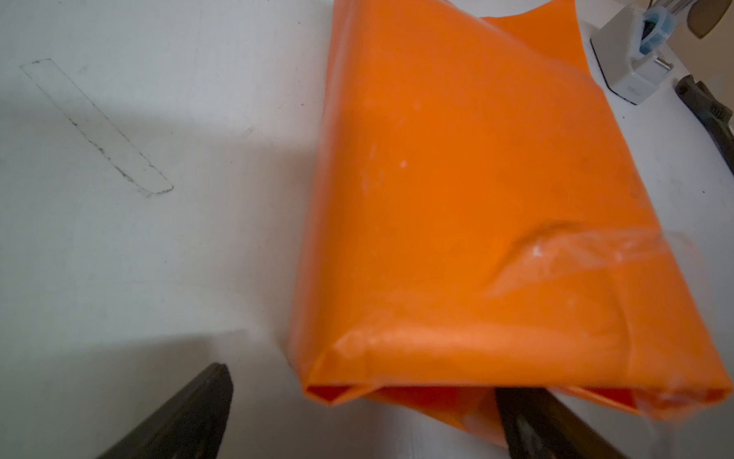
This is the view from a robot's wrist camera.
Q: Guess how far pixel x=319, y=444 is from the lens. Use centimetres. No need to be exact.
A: 11
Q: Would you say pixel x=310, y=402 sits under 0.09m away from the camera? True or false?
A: False.
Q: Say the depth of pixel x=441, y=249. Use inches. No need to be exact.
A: 3
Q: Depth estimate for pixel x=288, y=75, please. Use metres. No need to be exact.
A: 0.18
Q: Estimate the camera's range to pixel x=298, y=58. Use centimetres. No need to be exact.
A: 18
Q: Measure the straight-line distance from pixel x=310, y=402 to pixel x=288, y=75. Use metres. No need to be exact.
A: 0.17
